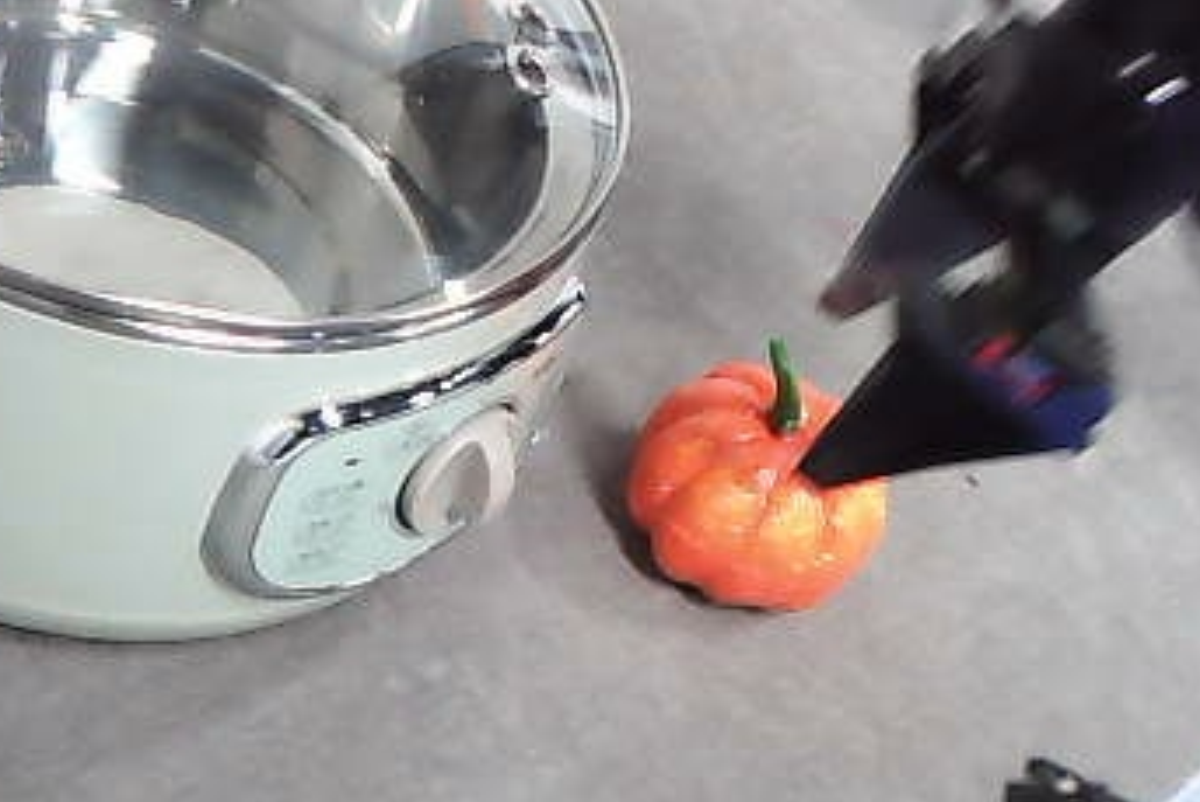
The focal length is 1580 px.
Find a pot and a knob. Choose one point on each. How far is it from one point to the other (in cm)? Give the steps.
Pot: pixel (120, 127), depth ≈ 51.5 cm
Knob: pixel (463, 481), depth ≈ 40.3 cm
Difference across the image ≈ 16.1 cm
Depth difference = 51.5 − 40.3 = 11.2 cm
Total distance = √(difference across the image² + depth difference²) = √(16.1² + 11.2²) = 19.6 cm
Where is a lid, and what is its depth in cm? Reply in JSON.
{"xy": [292, 110], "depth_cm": 49.4}
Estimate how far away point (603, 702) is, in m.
0.477
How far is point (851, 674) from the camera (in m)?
0.516
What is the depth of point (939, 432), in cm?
43.9
